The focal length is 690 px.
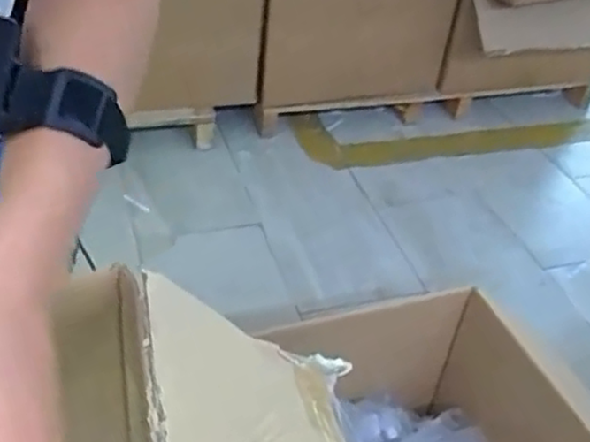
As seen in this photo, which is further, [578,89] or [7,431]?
[578,89]

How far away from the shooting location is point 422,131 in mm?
2115

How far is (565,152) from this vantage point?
6.942ft

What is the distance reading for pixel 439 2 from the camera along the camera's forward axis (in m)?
1.903

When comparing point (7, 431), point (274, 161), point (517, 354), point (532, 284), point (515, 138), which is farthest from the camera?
point (515, 138)

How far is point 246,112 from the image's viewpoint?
1938 mm

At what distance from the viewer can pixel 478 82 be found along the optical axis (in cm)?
203.8

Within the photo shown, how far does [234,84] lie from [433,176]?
1.907 feet

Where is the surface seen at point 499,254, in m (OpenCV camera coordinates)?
(0.470, 0.073, 1.640)

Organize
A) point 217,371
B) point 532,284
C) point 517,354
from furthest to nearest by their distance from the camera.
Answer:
1. point 532,284
2. point 517,354
3. point 217,371

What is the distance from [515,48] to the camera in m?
1.826

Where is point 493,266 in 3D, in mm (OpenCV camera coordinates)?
(443, 99, 1598)

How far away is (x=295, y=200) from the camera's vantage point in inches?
69.07

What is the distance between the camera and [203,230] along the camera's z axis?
1.637 meters

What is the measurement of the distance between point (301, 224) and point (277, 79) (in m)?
0.498

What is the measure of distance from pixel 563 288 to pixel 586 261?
13.6cm

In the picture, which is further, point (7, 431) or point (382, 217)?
point (382, 217)

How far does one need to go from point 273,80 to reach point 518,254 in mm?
804

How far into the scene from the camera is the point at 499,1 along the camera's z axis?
71.07 inches

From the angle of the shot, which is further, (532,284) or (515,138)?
(515,138)

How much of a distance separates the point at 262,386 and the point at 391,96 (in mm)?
1657

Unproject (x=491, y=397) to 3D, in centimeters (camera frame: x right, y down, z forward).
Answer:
(26.4, 23.6, 98.1)

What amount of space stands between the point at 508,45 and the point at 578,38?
0.180 m
